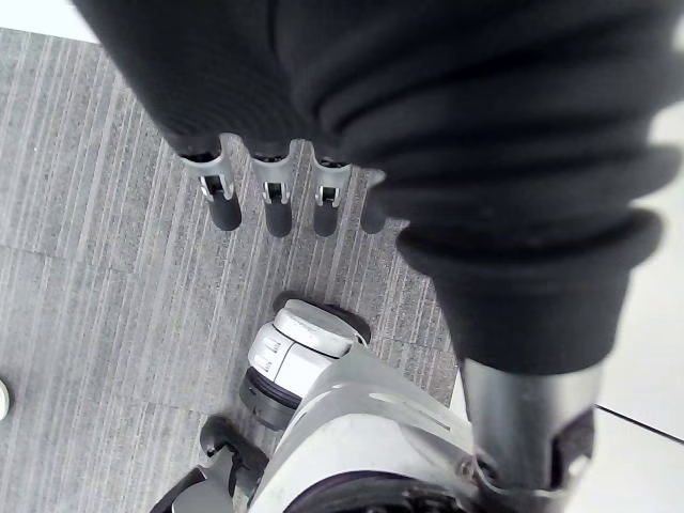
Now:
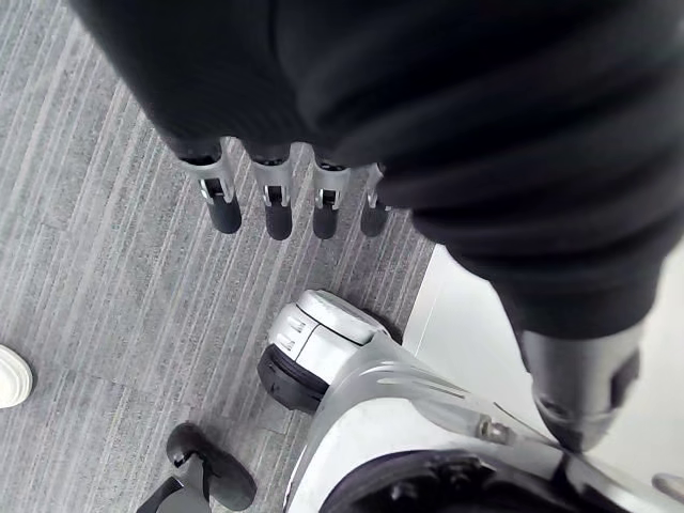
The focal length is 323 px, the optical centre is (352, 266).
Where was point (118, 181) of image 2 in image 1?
[175, 219]
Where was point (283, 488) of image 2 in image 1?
hidden
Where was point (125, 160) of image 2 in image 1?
[179, 200]
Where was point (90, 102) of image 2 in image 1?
[141, 149]
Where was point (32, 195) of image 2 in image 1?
[98, 243]
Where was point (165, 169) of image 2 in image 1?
hidden
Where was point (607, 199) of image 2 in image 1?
on the gripper
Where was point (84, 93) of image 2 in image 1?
[135, 142]
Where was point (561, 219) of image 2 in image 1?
on the gripper
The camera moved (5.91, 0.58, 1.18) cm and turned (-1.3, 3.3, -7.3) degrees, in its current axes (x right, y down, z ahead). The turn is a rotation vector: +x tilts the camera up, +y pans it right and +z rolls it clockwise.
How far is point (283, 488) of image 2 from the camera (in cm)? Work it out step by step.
Same point in image 1: hidden, so can't triangulate
Estimated depth ≈ 59.8 cm
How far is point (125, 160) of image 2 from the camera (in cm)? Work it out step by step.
Same point in image 1: (179, 200)
Lens distortion: small
Corrected for the turn = (179, 200) rotated by (1.3, -3.3, 7.3) degrees = (164, 166)
Parallax in x = 164 - 125 = 39 px
Pixels from centre = 164 - 352 = -188 px
Depth = (focal length × move right - pixels from centre × move ahead) / parallax = (323 × 5.91 - (-188) × 1.18) / 39 = (1908.93 - (-221.84)) / 39 = 2130.77 / 39 = 54.6 cm
